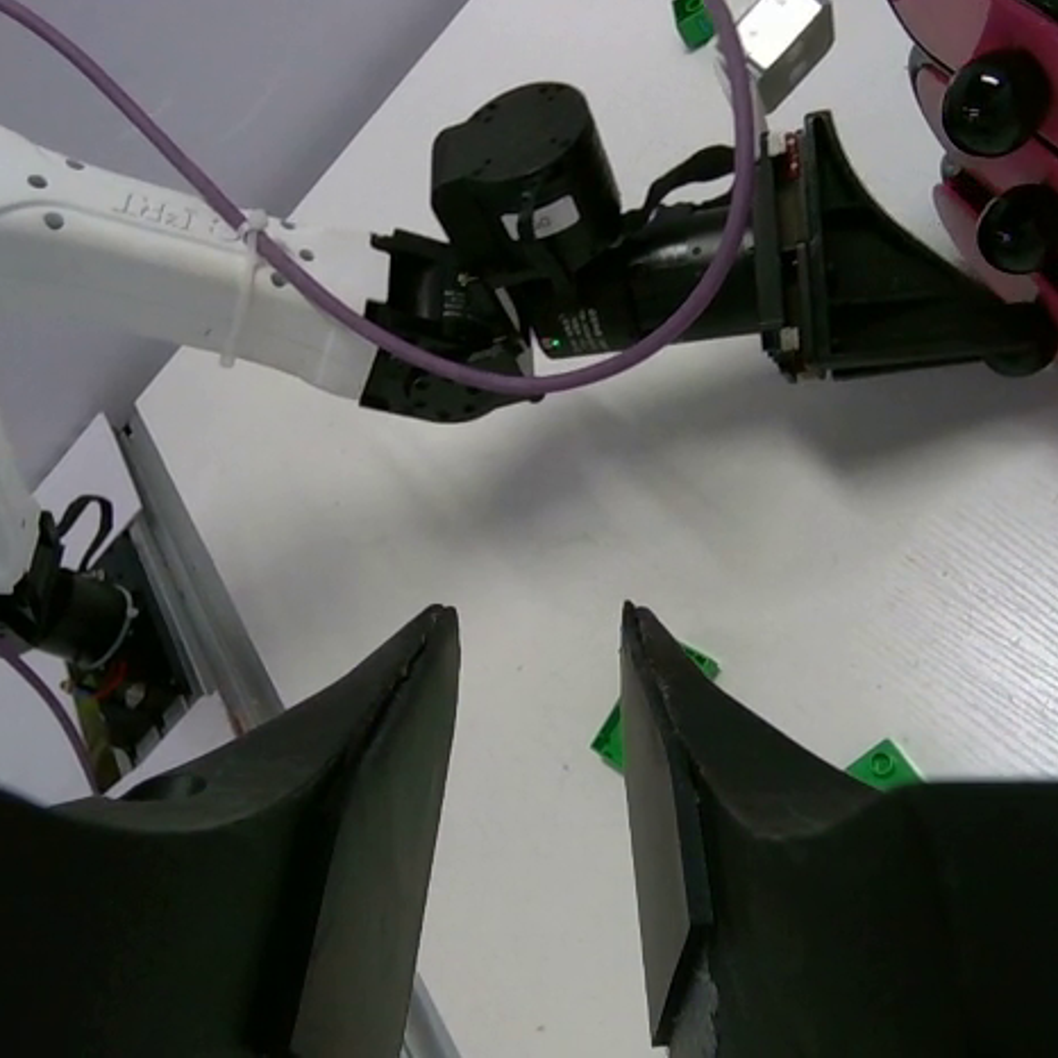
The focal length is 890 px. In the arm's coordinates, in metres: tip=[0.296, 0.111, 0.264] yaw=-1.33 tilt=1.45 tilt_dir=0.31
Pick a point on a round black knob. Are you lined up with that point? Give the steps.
Round black knob: pixel (997, 98)
Spot straight below the gripper: (898, 871)
Error right in the picture ≈ 0.103 m
Error up in the picture ≈ 0.183 m
Picture right, in the arm's axes = (cos(yaw), sin(yaw)) = (cos(-1.33), sin(-1.33)) = (0.238, -0.971)
Picture up, in the arm's axes = (-sin(yaw), cos(yaw)) = (0.971, 0.238)
Move = error right × picture right + error up × picture up = 0.103 × (0.238, -0.971) + 0.183 × (0.971, 0.238) = (0.202, -0.056) m
New position = tip + move = (0.296, 0.111) + (0.202, -0.056) = (0.498, 0.055) m
Length of the move = √(0.202² + (-0.056)²) = 0.210 m
Lined up (within 0.02 m)? 0.210 ≥ 0.02, so no
